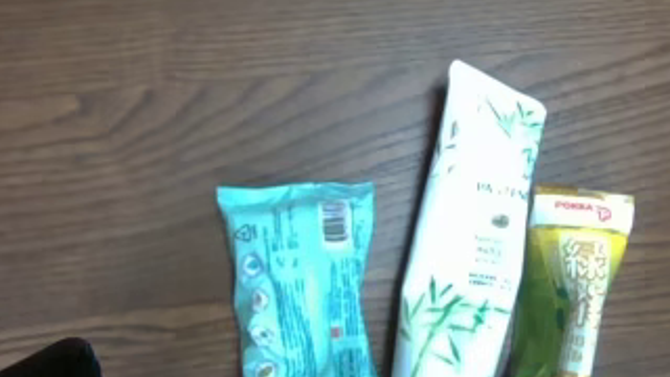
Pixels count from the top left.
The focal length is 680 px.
Estimate how far from the lens the spot at pixel column 486, row 34 is. Report lengths in centimeters. Use a full sentence.
The picture puts the spot at pixel column 486, row 34 at a depth of 41.3 cm.
Taking depth into account, what's the distance between the spot at pixel column 541, row 315 and the spot at pixel column 84, row 260, in centimeters? Use a full sentence.
The direct distance between the spot at pixel column 541, row 315 and the spot at pixel column 84, row 260 works out to 24.8 cm.
Judging by depth only, is the spot at pixel column 210, row 21 nearer to the viewer than the spot at pixel column 541, row 315? Return a boolean.
False
Tell me how far into the scene the spot at pixel column 271, row 287 sits, measured from the camera. Report lengths in centimeters. Use a full sentence.
In camera coordinates, the spot at pixel column 271, row 287 has a depth of 37.3 cm.
How far into the scene is the spot at pixel column 84, row 260, counting from the camera, in centimeters? Use a full sentence.
Along the camera's viewing axis, the spot at pixel column 84, row 260 is 39.8 cm out.
In the actual world, the spot at pixel column 419, row 82 is how far from the spot at pixel column 271, row 287, in centimeters? Use a full sentence.
The real-world distance between the spot at pixel column 419, row 82 and the spot at pixel column 271, row 287 is approximately 14.8 cm.
